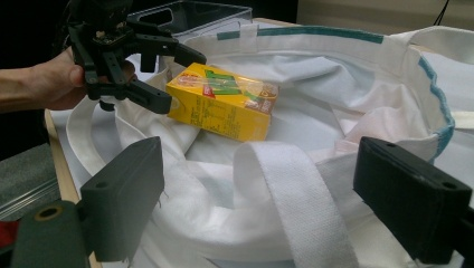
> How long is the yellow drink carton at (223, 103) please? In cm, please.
10.4 cm
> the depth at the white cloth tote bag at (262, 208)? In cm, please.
13.4 cm
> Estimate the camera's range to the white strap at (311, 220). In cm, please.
9.2 cm
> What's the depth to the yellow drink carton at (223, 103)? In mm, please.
227 mm
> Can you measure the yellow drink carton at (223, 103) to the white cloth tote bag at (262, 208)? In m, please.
0.119 m
